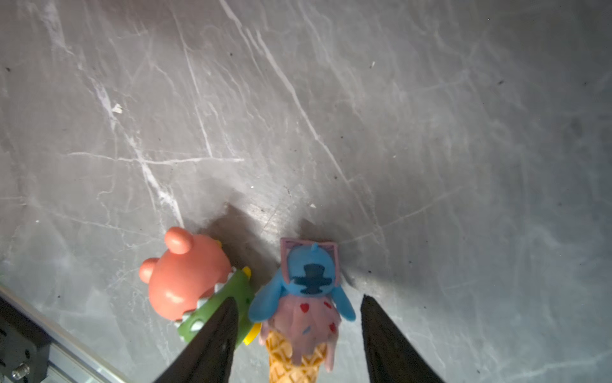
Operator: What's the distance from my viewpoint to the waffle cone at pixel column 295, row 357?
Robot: 3.6 inches
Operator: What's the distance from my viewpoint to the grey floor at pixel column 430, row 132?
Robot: 3.8 inches
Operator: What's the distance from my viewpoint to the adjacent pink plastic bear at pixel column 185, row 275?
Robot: 4.0 inches
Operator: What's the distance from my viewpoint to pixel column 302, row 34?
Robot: 4.1 inches
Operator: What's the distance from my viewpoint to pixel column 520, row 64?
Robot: 3.4 inches
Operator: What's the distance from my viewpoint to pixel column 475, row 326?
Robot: 4.2 inches
